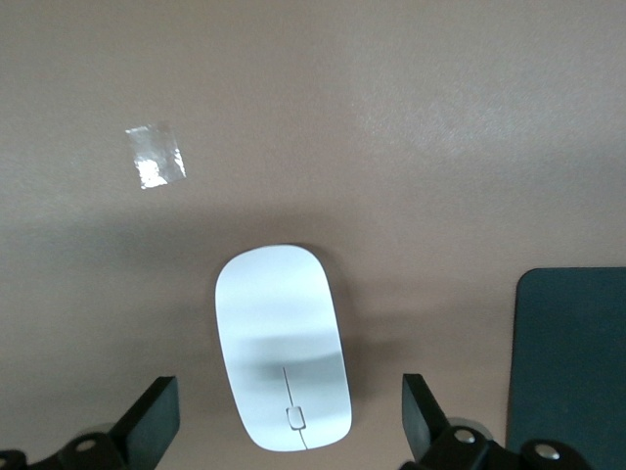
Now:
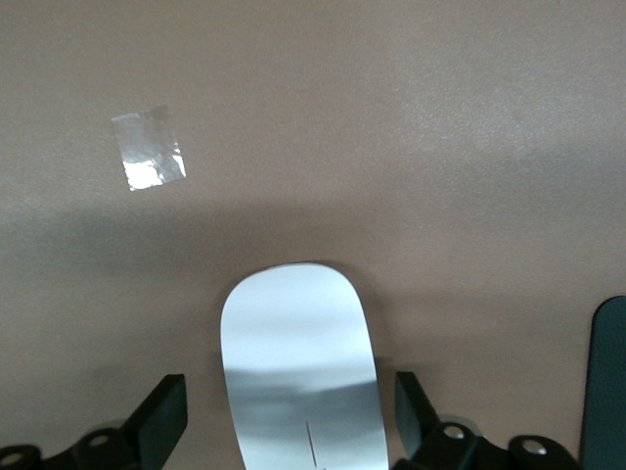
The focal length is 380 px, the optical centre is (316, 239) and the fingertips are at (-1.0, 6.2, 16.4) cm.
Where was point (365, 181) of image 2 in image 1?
[329, 178]
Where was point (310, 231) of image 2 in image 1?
[286, 219]
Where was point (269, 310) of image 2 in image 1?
[254, 283]
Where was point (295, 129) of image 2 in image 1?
[273, 138]
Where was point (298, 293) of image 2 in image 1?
[277, 271]
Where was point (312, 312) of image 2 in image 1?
[288, 284]
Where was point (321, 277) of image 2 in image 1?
[295, 257]
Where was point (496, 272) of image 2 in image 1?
[437, 251]
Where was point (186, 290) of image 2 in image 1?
[187, 268]
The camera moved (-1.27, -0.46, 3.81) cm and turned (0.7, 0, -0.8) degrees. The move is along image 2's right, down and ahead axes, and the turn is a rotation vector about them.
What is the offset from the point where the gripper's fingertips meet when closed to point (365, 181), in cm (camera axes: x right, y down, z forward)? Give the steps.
Match in image 1: (329, 178)
Lens distortion: small
Without the rotation = (329, 178) rotated by (-0.7, 0, 0.8) degrees = (330, 183)
Parallax in x = 330 - 365 = -35 px
Pixels from centre = 330 - 316 = 14 px
Depth = (focal length × move right - pixels from centre × move ahead) / parallax = (380 × (-1.27) - 14 × 3.81) / (-35) = (-482.6 - 53.34) / (-35) = -535.94 / (-35) = 15.3 cm
Right of the camera = (x - centre x) × depth / focal length = (365 - 316) × 15.3 / 380 = 2.0 cm
Down from the camera = (y - centre y) × depth / focal length = (181 - 239) × 15.3 / 380 = -2.3 cm
Offset = (right, down, depth) - fingertips = (2.0, -2.3, 15.3) - (-1.0, 6.2, 16.4) = (3.0, -8.5, -1.1) cm
Would the fingertips close on that exact spot? no
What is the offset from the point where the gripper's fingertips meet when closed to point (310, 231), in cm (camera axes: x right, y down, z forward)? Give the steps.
Match in image 1: (286, 219)
Lens distortion: small
Without the rotation = (286, 219) rotated by (-0.7, 0, 0.8) degrees = (286, 223)
Parallax in x = 286 - 310 = -24 px
Pixels from centre = 286 - 316 = -30 px
Depth = (focal length × move right - pixels from centre × move ahead) / parallax = (380 × (-1.27) - (-30) × 3.81) / (-24) = (-482.6 - (-114.3)) / (-24) = -368.3 / (-24) = 15.3 cm
Right of the camera = (x - centre x) × depth / focal length = (310 - 316) × 15.3 / 380 = -0.2 cm
Down from the camera = (y - centre y) × depth / focal length = (231 - 239) × 15.3 / 380 = -0.3 cm
Offset = (right, down, depth) - fingertips = (-0.2, -0.3, 15.3) - (-1.0, 6.2, 16.4) = (0.8, -6.5, -1.1) cm
Would the fingertips close on that exact spot? no
